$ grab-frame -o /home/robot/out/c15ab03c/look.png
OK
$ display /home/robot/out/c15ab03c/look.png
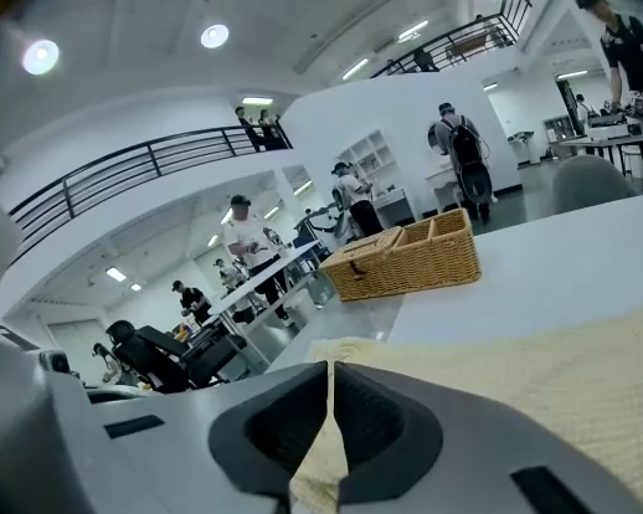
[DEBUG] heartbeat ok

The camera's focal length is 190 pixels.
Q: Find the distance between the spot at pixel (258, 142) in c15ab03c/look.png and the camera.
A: 3.968 meters
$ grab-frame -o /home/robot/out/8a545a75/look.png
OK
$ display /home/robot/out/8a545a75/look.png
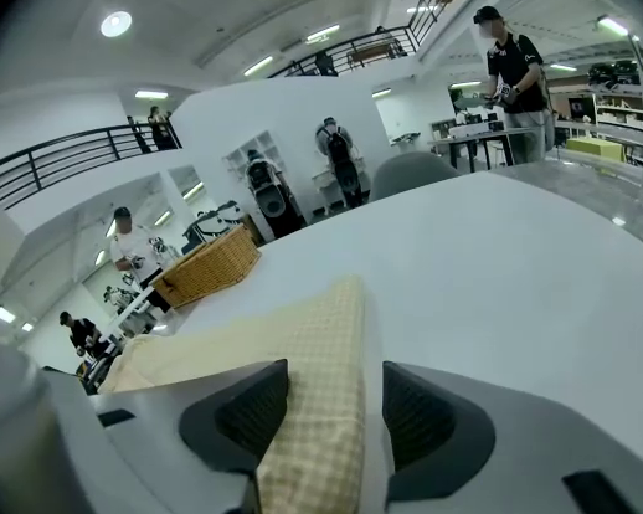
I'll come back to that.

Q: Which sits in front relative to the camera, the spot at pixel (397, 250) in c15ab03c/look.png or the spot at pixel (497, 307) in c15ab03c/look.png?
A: The spot at pixel (497, 307) in c15ab03c/look.png
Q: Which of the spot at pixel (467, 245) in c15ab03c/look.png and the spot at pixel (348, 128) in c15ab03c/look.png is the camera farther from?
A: The spot at pixel (348, 128) in c15ab03c/look.png
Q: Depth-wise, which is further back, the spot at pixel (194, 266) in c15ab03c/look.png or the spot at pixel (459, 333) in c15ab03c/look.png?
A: The spot at pixel (194, 266) in c15ab03c/look.png
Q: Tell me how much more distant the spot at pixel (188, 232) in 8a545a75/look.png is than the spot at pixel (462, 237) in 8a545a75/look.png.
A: 2.752 meters
